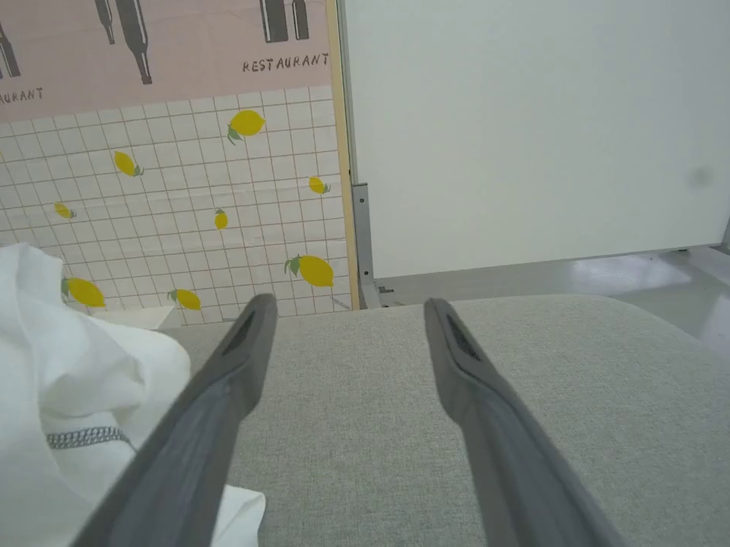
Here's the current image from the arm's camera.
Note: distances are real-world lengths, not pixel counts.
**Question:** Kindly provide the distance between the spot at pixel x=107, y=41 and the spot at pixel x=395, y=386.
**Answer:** 846 millimeters

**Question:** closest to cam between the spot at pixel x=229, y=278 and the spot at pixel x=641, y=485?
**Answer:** the spot at pixel x=641, y=485

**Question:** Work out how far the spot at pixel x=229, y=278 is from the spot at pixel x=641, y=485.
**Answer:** 852 millimeters

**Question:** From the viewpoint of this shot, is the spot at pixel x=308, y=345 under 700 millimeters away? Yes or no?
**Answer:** yes

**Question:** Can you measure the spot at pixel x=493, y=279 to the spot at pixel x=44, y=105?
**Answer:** 1218 millimeters

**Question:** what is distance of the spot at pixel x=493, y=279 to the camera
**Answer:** 1187 millimeters

